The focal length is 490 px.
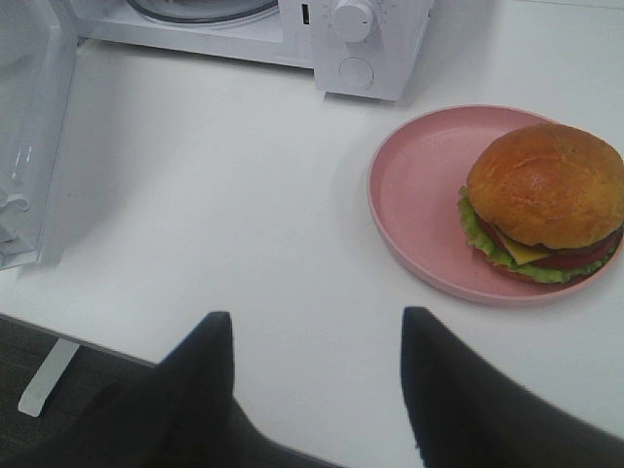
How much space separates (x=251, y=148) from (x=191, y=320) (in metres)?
0.193

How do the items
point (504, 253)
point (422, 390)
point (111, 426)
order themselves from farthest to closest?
point (504, 253)
point (422, 390)
point (111, 426)

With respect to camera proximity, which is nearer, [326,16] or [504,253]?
[504,253]

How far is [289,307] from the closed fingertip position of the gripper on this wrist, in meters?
0.271

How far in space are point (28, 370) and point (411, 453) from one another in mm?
1383

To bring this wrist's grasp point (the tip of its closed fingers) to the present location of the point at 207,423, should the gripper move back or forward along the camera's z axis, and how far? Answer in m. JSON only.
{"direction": "back", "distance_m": 0.029}

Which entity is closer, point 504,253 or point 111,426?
point 111,426

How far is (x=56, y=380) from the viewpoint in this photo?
4.345 ft

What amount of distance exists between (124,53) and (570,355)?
59.3 cm

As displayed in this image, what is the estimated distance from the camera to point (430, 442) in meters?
0.100

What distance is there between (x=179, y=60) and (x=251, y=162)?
8.26 inches

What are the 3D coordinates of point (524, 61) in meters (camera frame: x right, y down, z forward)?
(0.238, -0.173, 0.552)

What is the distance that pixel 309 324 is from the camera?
0.377m

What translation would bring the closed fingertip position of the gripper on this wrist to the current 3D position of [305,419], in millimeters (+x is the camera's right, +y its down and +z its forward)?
(-5, 108, 214)

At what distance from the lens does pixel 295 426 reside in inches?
13.08

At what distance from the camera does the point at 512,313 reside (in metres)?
0.369

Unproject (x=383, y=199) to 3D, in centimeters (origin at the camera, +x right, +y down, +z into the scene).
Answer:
(6.3, -1.5, 43.2)

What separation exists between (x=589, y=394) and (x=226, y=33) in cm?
45.7

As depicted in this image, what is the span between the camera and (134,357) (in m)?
0.377

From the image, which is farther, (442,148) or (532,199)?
(442,148)

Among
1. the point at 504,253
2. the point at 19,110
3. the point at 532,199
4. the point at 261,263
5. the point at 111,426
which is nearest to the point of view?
the point at 111,426

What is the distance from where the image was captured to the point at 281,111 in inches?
21.04

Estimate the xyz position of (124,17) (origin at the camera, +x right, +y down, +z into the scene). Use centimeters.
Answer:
(-22.3, -23.6, 58.3)

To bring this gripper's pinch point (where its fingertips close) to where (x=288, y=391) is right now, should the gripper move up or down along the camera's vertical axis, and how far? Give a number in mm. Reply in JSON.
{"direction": "down", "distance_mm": 93}

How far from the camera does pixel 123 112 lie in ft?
1.826

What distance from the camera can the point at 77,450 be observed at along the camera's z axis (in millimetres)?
63

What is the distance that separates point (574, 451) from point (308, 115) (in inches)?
19.17
